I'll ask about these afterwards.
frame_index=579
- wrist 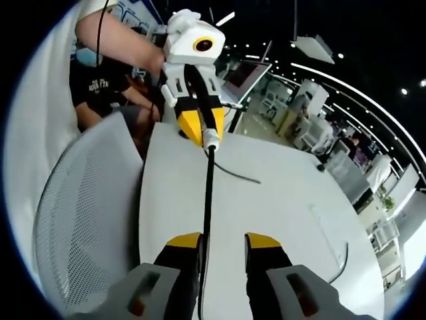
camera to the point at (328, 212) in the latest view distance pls Maybe 478 mm.
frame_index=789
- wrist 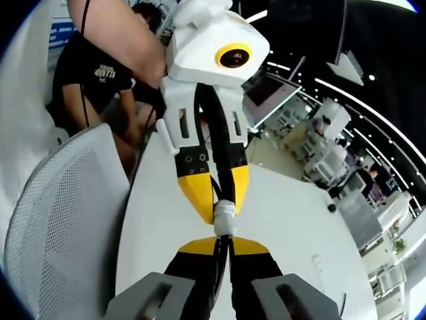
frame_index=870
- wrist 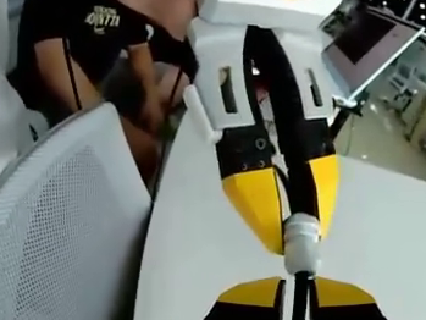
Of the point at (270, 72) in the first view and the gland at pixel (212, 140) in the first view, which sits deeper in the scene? the point at (270, 72) in the first view
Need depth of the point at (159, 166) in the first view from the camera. Somewhere near 372 mm.
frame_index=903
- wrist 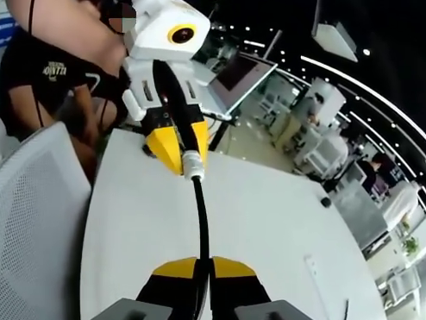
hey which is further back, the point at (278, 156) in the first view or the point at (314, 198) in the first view My answer is the point at (278, 156) in the first view.
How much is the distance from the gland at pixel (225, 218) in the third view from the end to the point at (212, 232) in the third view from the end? Around 248 mm, point to point.
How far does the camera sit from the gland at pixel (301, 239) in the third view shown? About 116 mm.
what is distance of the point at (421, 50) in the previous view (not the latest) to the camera Looks like 3537 mm.
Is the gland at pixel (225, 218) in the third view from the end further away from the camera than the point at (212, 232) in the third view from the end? no
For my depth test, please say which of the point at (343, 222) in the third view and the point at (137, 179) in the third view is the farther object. The point at (343, 222) in the third view is further.
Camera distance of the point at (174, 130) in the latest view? 169 mm, roughly.
